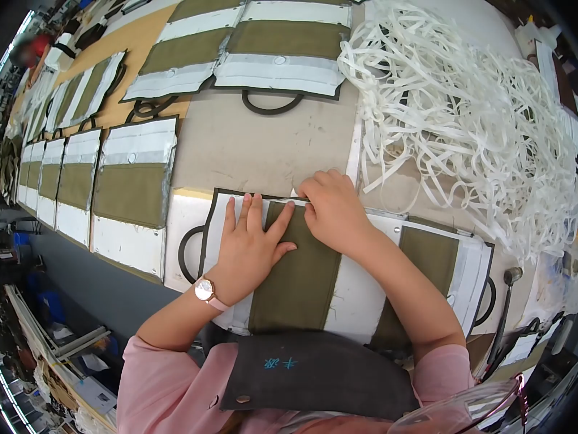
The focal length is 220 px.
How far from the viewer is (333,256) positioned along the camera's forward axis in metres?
0.331

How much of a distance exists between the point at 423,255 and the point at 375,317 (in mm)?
129

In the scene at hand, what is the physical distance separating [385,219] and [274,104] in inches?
10.24

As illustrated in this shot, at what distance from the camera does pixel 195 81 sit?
344mm

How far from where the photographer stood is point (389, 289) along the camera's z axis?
26.3 cm

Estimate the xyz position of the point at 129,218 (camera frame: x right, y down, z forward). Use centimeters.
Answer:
(-32.0, 0.1, 36.6)

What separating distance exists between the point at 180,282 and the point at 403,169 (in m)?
0.438

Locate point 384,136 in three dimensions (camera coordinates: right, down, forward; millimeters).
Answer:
(150, -126, 311)

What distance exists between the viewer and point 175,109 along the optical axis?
37.0 cm

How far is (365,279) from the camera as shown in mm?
324

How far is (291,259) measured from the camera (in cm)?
33.6

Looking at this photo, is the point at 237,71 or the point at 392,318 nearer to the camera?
the point at 392,318

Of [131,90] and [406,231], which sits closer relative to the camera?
[406,231]

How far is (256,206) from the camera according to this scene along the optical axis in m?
0.310

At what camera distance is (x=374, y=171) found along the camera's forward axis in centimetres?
33.4

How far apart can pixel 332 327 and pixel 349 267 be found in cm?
10.3

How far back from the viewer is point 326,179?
0.291 meters

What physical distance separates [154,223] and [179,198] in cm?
7.0

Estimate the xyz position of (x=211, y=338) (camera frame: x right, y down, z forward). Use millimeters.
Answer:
(-153, 245, 381)

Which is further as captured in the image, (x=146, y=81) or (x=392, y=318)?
(x=146, y=81)

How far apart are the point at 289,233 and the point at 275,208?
1.72 inches
